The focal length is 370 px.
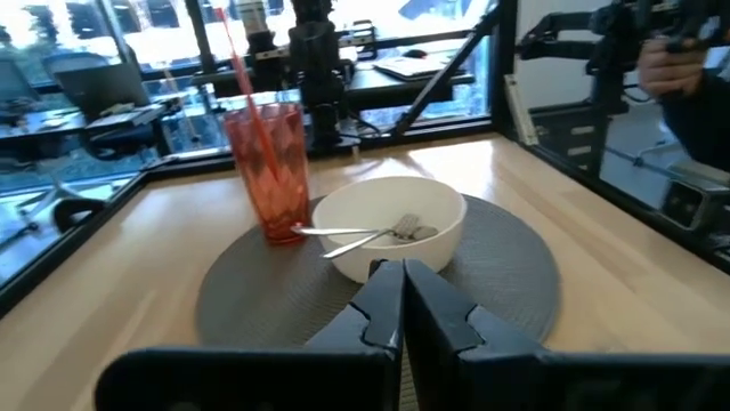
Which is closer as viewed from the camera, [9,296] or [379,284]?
[379,284]

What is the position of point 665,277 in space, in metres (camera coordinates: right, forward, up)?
(0.275, 0.338, -0.064)

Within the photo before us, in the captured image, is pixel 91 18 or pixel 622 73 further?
pixel 91 18

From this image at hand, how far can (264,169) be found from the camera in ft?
1.354

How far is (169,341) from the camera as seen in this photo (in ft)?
1.078

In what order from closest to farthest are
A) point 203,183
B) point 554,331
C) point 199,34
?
1. point 554,331
2. point 203,183
3. point 199,34

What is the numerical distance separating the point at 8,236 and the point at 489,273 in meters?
2.836

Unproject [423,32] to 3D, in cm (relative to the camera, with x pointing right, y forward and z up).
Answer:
(46.7, 311.4, 149.4)

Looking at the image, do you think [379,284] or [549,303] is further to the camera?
[549,303]

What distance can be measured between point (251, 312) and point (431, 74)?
87.4 centimetres

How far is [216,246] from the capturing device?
0.473m

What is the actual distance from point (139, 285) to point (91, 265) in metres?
0.105

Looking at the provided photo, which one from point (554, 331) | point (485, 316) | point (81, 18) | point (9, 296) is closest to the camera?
point (485, 316)

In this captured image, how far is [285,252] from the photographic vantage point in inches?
17.15

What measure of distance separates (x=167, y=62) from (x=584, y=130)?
2997 millimetres

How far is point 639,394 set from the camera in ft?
0.113

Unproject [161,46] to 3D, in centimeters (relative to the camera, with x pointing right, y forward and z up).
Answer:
(-155.8, 274.9, 122.3)

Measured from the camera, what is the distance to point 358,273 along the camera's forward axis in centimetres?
35.2

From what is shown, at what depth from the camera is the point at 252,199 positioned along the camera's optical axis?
1.439 feet

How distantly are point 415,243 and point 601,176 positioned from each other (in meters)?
0.369

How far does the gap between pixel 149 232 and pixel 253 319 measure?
29.1 centimetres

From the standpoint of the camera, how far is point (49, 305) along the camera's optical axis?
0.397 m

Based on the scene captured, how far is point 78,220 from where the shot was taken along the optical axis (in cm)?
55.2
